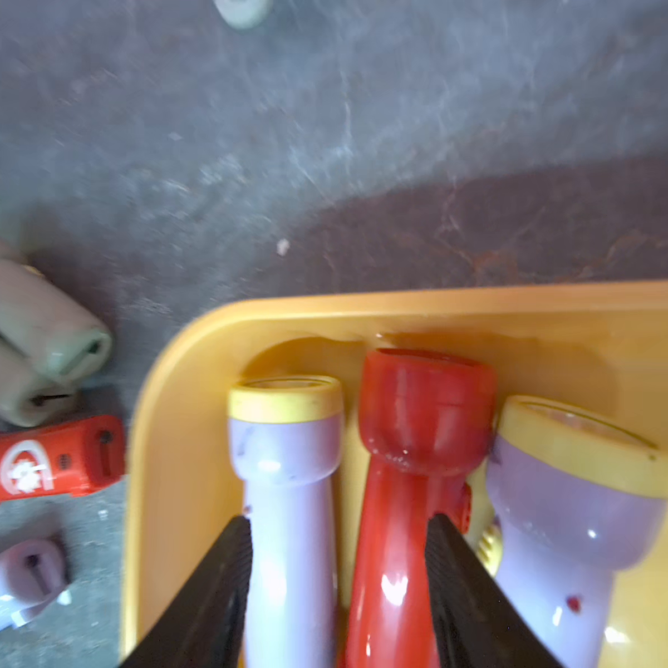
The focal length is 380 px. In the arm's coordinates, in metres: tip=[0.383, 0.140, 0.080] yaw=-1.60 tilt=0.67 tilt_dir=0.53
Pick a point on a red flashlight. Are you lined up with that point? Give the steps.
Red flashlight: at (427, 402)
Where the gripper would land, going straight down: (374, 497)
Offset right in the image ≈ 0.019 m
Offset up in the image ≈ 0.031 m
Image right, in the arm's axes = (cos(yaw), sin(yaw)) = (cos(-1.60), sin(-1.60)) = (-0.029, -1.000)
Image up, in the arm's axes = (-sin(yaw), cos(yaw)) = (1.000, -0.029)
Move = offset right * image right + offset up * image up = 0.019 * (-0.029, -1.000) + 0.031 * (1.000, -0.029) = (0.030, -0.020) m
New position = tip + move = (0.383, 0.140) + (0.030, -0.020) = (0.413, 0.120) m
Distance to move = sqrt(0.030^2 + (-0.020)^2) = 0.036 m
Lined up (within 0.02 m)? 0.036 >= 0.02, so no
